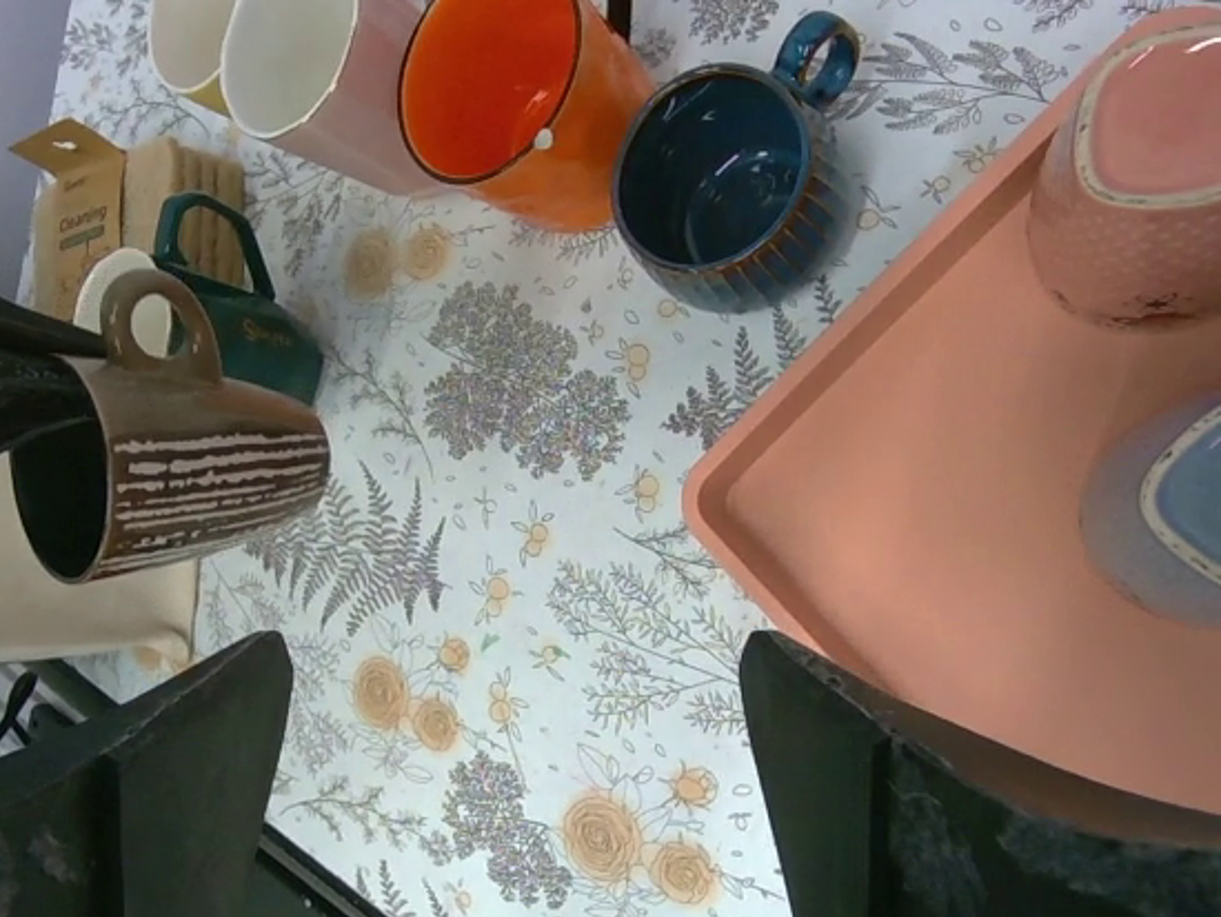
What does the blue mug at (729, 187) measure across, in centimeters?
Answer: 8.0 centimeters
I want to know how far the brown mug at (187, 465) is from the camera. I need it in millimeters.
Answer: 253 millimeters
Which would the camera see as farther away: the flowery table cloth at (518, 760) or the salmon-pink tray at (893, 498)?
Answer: the flowery table cloth
